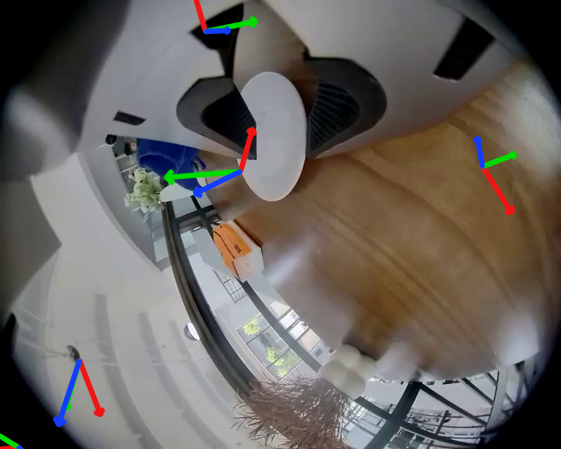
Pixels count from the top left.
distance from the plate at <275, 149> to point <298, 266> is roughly 17 cm
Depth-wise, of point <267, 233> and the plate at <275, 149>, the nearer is the plate at <275, 149>.
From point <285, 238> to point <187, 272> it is 51 cm.
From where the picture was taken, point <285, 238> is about 21 cm away.
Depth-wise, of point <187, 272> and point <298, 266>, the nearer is point <298, 266>.
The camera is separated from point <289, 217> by 18 cm.
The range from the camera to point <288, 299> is 31 cm.
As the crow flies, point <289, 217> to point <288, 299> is 24 cm.
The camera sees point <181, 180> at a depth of 13 cm.
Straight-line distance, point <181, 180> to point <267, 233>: 17 cm.
